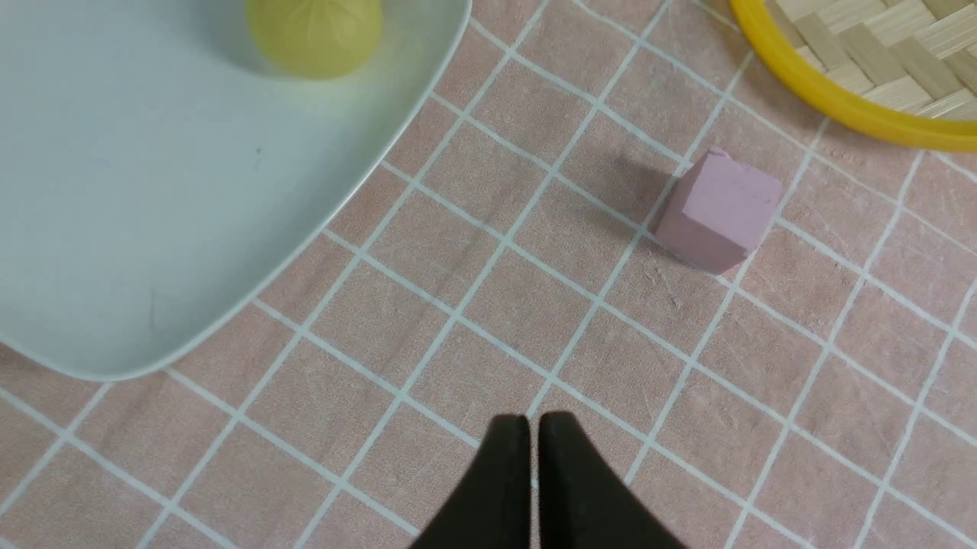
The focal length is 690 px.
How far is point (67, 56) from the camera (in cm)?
30.3
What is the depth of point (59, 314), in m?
0.273
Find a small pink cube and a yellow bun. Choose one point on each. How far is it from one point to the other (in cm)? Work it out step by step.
Small pink cube: at (717, 210), depth ≈ 28.5 cm
Yellow bun: at (313, 34), depth ≈ 27.8 cm
Gap in the image plane ≈ 17.8 cm
Depth gap = 28.5 − 27.8 = 0.7 cm
Straight-line distance = √(gap in the image plane² + depth gap²) = √(17.8² + 0.7²) = 17.8 cm
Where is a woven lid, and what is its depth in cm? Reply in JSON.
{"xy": [870, 85], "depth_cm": 33.9}
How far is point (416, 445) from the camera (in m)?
0.283
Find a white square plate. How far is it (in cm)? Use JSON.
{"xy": [153, 198], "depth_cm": 29.1}
